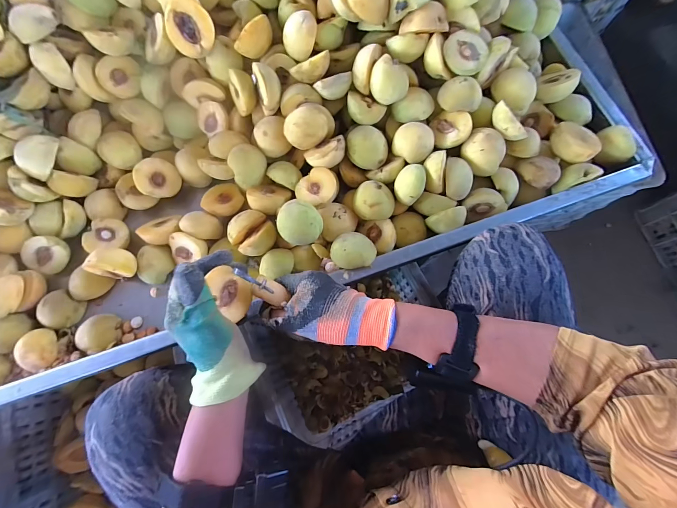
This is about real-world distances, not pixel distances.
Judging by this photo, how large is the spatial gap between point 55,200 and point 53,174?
0.046 metres

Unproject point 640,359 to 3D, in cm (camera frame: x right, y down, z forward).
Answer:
(24.4, 8.5, 24.7)

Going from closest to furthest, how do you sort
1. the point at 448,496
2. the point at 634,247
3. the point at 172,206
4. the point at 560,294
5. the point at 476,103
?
the point at 448,496, the point at 560,294, the point at 476,103, the point at 172,206, the point at 634,247

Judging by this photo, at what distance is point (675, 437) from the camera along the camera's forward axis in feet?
0.667

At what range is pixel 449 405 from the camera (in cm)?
38.0

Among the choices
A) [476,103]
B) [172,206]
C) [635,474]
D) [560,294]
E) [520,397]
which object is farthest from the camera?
[172,206]

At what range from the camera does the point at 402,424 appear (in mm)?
386

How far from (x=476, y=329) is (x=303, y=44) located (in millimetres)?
424

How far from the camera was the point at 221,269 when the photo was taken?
0.327 m

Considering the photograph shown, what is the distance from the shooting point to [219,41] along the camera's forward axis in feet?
1.495

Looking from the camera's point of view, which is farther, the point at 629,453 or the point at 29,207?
the point at 29,207

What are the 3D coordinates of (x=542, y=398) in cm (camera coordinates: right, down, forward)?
(18.3, 12.9, 27.3)

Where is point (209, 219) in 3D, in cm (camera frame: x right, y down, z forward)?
(-19.2, -5.2, 45.4)

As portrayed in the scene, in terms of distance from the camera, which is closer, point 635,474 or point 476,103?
point 635,474

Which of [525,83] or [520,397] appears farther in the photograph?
[525,83]

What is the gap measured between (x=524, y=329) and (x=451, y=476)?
5.90 inches

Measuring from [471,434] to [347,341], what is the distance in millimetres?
208

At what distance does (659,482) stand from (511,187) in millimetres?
355

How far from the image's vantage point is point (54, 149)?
43.6 cm

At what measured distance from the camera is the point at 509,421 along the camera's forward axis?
1.114 feet

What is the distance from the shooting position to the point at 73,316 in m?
0.439

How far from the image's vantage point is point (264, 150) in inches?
17.77

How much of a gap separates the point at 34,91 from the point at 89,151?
0.094 m
